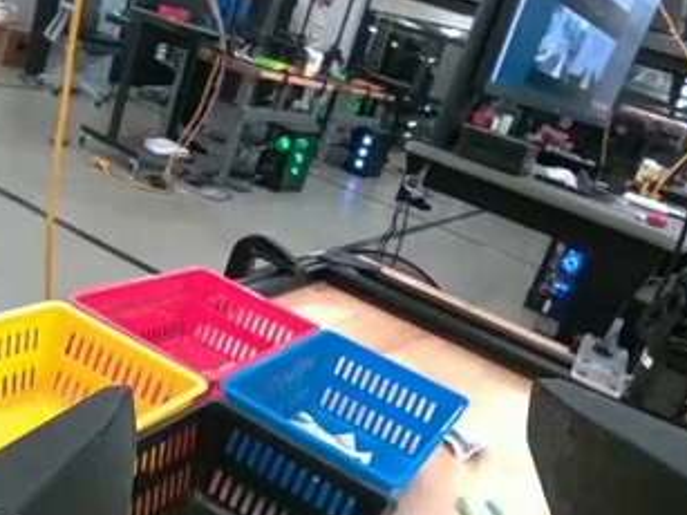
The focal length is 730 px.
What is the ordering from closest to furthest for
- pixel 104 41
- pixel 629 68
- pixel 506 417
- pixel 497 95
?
pixel 506 417
pixel 497 95
pixel 629 68
pixel 104 41

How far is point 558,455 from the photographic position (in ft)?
0.329

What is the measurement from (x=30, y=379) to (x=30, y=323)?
1.35 inches

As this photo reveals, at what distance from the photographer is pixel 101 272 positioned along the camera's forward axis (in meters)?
2.492

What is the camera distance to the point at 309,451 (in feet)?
1.187

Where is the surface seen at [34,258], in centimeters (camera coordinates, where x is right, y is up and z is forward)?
(-106.6, -0.3, 240.0)

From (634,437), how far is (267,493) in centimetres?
30.9

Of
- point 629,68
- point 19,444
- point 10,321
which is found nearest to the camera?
point 19,444

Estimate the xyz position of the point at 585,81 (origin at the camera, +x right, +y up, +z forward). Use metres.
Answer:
(0.444, 0.326, 1.415)

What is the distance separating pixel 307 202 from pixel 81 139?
4.547 ft

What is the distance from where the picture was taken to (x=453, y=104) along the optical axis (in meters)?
1.178

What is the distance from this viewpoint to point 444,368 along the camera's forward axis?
2.281 feet

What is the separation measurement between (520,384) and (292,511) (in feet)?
1.350

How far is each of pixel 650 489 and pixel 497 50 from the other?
43.54 inches

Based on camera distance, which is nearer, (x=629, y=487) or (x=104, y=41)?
(x=629, y=487)

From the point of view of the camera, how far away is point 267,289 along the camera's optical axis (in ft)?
2.282

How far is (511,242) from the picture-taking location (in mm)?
4145

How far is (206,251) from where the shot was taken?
10.016 feet

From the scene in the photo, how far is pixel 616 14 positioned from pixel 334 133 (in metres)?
3.556

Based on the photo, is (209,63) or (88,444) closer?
(88,444)

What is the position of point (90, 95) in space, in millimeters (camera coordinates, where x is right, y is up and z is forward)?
(-1630, 1045, 4544)

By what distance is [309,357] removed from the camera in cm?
49.4
